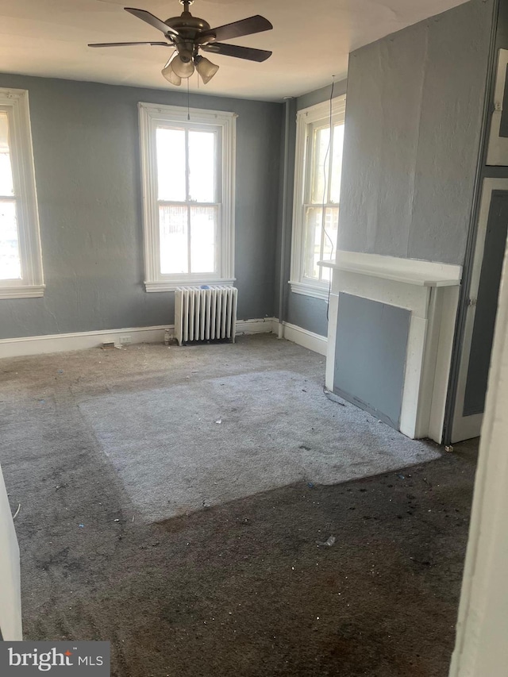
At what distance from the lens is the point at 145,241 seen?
17.1ft

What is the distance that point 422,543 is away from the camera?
88.7 inches

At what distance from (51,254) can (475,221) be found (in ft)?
12.6

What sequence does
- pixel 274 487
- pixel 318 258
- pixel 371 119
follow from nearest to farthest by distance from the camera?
pixel 274 487
pixel 371 119
pixel 318 258

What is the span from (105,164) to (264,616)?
14.5ft

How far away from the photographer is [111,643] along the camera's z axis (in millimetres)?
1716

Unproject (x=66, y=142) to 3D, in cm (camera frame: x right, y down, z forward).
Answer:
(-179, -187, 473)

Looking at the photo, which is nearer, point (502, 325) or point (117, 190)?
point (502, 325)

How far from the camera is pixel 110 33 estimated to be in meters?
3.40

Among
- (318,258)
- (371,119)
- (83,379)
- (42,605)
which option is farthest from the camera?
(318,258)

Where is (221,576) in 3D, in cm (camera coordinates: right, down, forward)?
(-13, 98, 204)

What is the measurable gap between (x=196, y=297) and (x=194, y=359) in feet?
2.41

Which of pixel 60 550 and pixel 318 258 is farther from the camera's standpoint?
pixel 318 258

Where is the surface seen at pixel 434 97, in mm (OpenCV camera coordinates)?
(1089, -1455, 2990)

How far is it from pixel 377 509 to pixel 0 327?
13.1 feet

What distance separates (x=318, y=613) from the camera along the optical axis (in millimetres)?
1862

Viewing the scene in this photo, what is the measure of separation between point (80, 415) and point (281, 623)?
2.26m

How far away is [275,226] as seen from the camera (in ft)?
19.1

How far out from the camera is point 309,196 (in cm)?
519

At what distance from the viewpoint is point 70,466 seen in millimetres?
2859

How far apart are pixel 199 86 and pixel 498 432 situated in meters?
5.13

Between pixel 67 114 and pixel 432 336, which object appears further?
pixel 67 114

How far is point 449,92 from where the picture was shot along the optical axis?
2.89 metres
